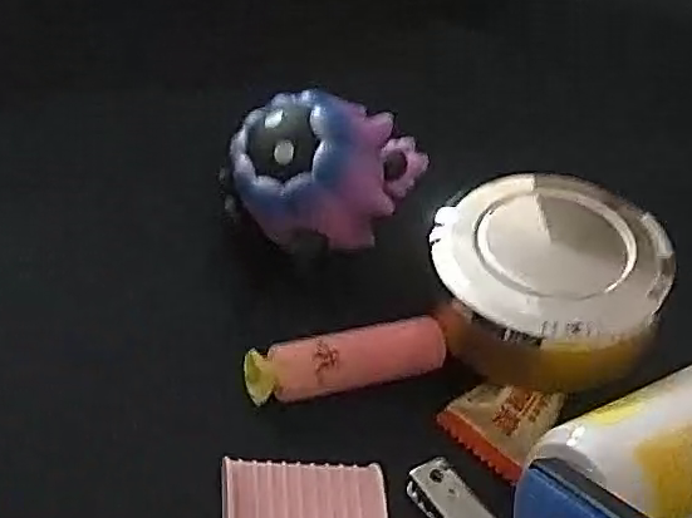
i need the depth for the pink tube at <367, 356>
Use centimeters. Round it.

I'd estimate 26 cm.

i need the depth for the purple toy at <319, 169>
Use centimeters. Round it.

I'd estimate 27 cm.

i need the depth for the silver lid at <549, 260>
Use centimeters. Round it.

I'd estimate 27 cm.

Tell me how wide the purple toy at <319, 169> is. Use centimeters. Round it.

Somewhere near 5 cm.

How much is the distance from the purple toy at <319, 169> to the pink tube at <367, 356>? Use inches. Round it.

Estimated: 2 in.

